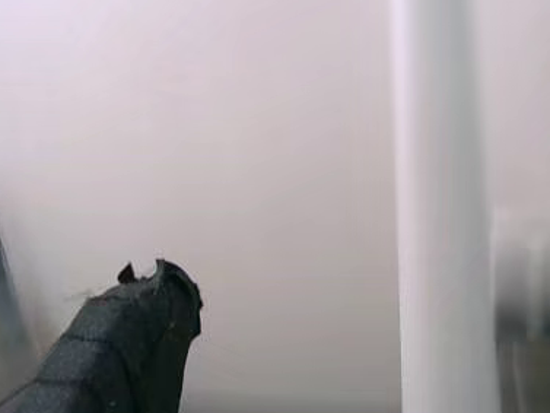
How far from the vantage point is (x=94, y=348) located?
0.243 feet

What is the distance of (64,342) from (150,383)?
14 mm

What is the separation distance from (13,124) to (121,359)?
34.81 inches

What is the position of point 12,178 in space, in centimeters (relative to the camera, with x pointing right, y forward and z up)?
(-37.4, 89.5, 3.9)

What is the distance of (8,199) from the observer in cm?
90.5

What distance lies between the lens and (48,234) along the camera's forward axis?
0.886 m

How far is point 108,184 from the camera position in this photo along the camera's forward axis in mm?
832

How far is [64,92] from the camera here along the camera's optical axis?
32.97 inches

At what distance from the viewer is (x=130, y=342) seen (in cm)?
7.9

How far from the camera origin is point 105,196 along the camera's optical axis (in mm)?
837

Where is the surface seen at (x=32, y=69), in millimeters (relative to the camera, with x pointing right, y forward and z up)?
(-327, 850, 186)

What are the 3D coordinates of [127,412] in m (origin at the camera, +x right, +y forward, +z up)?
(-0.018, 0.076, -0.026)

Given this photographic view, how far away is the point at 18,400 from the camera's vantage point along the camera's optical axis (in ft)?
0.222

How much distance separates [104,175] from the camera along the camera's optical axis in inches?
32.82
